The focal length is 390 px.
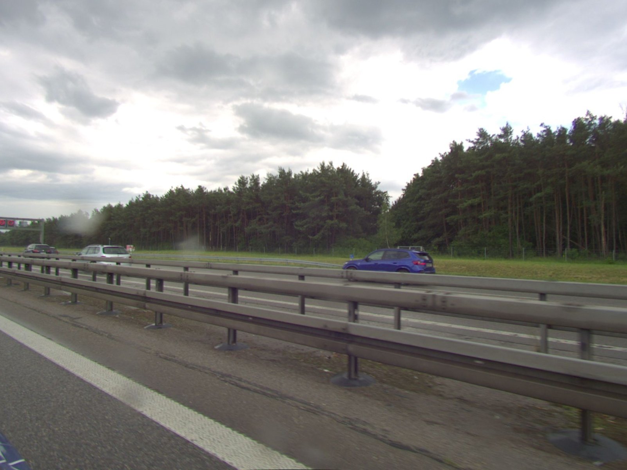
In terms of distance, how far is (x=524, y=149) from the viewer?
4232 centimetres

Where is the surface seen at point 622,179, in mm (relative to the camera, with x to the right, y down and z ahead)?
(28115, -4932, 37019)

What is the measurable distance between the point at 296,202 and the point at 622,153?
129ft

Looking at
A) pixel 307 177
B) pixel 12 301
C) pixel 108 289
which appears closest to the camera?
pixel 12 301

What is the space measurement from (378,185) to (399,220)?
9.74 metres

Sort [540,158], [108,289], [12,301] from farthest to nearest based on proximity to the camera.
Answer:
[540,158]
[108,289]
[12,301]

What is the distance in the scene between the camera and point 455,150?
5003 centimetres

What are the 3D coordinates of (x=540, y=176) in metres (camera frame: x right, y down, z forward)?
(23.61, -5.91, 41.84)

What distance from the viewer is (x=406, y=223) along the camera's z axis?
60996 millimetres

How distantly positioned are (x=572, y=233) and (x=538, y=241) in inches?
273

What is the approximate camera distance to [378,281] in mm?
6348

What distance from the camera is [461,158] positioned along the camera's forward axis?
167ft

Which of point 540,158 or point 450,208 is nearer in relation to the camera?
point 540,158

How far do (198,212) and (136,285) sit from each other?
2605 inches

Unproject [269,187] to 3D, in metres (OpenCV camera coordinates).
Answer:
(-7.38, -7.81, 65.10)

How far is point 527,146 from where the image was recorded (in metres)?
42.1

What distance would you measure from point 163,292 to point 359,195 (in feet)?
176

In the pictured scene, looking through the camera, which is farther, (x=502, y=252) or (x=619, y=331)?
(x=502, y=252)

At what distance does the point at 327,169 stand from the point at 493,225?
24.5 m

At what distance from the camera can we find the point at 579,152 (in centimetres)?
3927

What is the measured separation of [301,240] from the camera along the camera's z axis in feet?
195

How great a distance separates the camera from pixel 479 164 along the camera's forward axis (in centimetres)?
4529

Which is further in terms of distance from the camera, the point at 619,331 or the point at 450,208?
the point at 450,208
